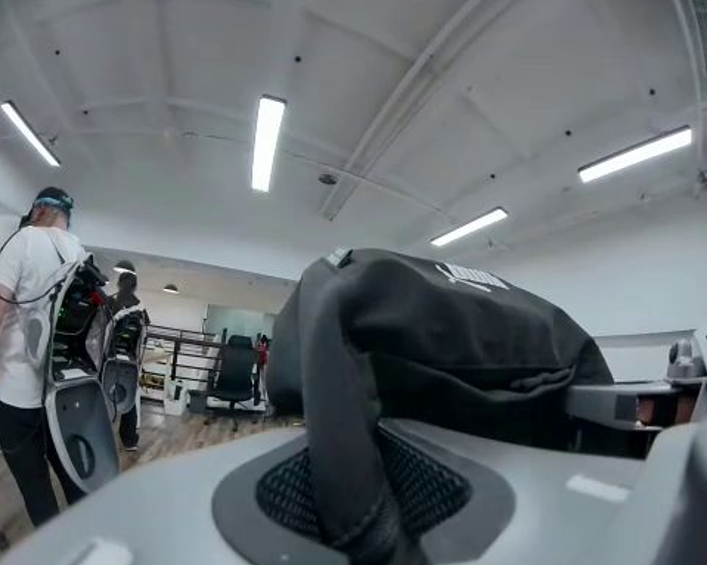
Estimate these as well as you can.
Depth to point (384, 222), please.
around 4.10 metres

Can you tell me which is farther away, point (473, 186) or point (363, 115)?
point (473, 186)

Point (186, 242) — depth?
around 2.93 metres

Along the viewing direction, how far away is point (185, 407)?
around 2.32 metres

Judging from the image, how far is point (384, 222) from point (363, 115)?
around 2.04 metres

